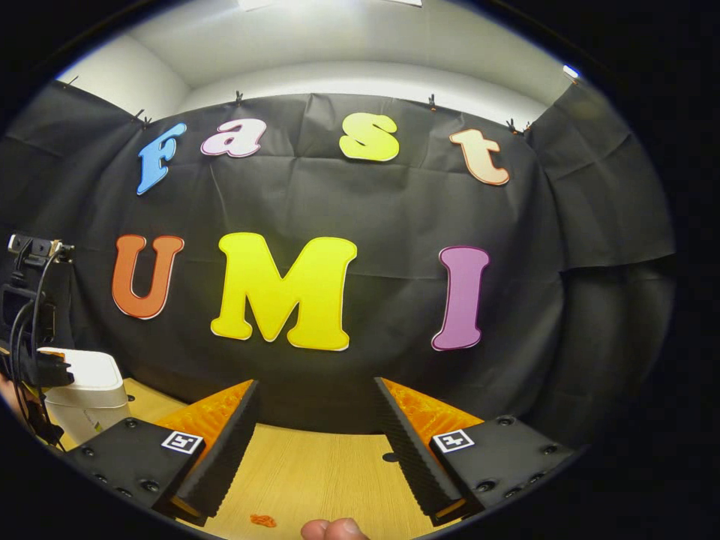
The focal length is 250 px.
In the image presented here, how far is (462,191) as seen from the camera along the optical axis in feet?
2.133

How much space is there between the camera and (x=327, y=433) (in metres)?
0.566

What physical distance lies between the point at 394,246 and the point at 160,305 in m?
0.673

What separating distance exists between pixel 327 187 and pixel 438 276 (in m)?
0.395

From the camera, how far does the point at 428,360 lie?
0.553m

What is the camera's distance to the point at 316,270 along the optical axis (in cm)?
55.9

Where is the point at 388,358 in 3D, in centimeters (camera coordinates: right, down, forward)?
(7.5, 24.2, 54.5)

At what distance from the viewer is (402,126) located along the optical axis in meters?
0.730

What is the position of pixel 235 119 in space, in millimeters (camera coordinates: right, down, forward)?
(-443, -677, 661)

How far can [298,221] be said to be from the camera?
1.912 ft

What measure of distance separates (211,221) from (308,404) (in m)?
0.635

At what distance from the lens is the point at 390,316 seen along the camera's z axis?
554 mm

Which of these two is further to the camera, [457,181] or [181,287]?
[457,181]

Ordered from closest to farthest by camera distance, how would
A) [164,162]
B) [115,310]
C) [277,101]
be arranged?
1. [115,310]
2. [164,162]
3. [277,101]

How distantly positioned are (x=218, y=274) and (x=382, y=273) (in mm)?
416

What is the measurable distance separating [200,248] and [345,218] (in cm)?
40.6

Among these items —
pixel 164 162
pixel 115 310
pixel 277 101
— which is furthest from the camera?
pixel 277 101

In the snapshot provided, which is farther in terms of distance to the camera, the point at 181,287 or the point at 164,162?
the point at 164,162

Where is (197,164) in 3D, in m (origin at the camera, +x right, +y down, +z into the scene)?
(-0.522, -0.416, 0.595)

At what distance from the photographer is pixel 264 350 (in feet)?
1.720

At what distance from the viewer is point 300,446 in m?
0.476

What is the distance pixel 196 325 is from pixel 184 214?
385mm
